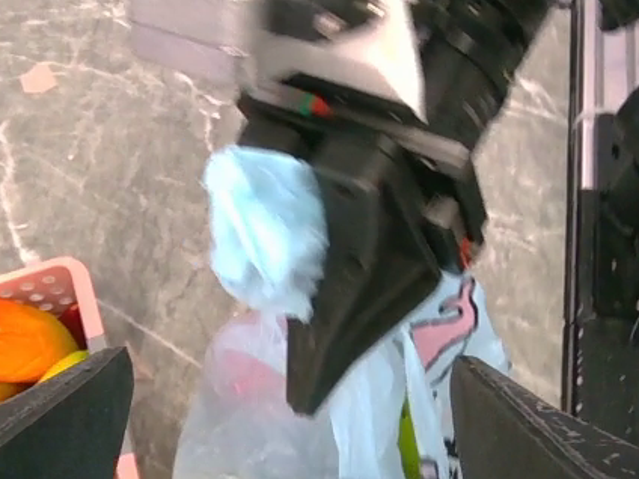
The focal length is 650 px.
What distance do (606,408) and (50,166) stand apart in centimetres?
49.7

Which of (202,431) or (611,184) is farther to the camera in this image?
(611,184)

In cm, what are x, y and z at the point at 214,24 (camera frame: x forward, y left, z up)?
(15.3, 2.4, 4.9)

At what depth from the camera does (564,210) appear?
1.807ft

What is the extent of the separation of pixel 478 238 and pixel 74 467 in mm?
183

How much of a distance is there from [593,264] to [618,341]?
0.065m

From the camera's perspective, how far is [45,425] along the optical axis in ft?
0.331

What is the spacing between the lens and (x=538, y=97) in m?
0.614

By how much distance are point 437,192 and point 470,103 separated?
33 mm

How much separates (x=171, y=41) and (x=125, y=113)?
472 millimetres

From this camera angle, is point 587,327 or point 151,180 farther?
point 151,180

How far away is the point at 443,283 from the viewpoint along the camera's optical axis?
0.907 feet

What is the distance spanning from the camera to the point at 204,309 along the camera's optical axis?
507 mm

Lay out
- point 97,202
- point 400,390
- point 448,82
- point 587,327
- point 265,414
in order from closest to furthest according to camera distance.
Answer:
point 448,82 < point 400,390 < point 265,414 < point 587,327 < point 97,202

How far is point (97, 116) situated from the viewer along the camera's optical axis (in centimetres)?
60.7

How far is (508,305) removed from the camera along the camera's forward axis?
1.663 ft

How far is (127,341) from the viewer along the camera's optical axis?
494 millimetres

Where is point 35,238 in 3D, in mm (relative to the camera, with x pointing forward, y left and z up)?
(542, 237, 0)

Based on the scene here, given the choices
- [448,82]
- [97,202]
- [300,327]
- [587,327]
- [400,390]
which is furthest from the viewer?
[97,202]

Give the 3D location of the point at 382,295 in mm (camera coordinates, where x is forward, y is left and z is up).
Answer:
(248, -24, -22)

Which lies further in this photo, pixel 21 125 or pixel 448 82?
pixel 21 125

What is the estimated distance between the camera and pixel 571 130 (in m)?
0.593
